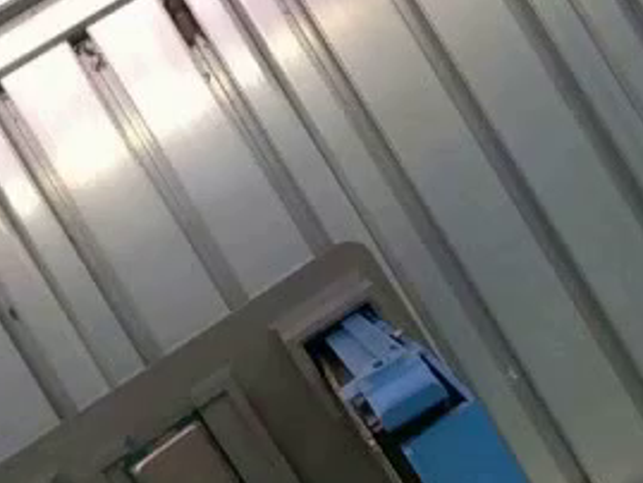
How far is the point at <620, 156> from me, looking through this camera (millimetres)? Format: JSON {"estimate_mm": 395}
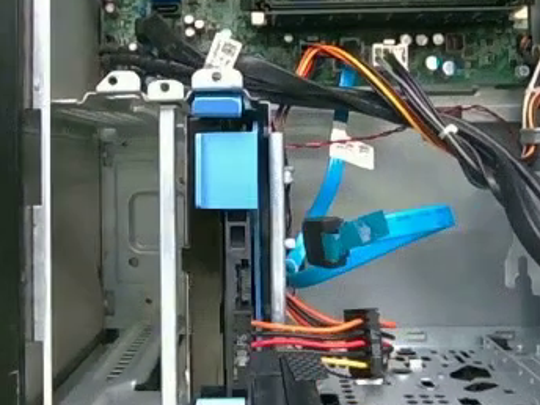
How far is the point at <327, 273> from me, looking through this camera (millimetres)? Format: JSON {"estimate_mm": 267}
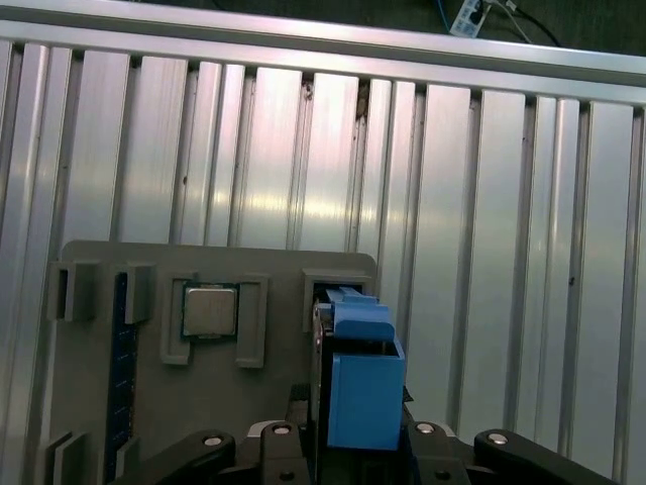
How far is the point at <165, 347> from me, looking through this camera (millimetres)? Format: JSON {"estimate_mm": 251}
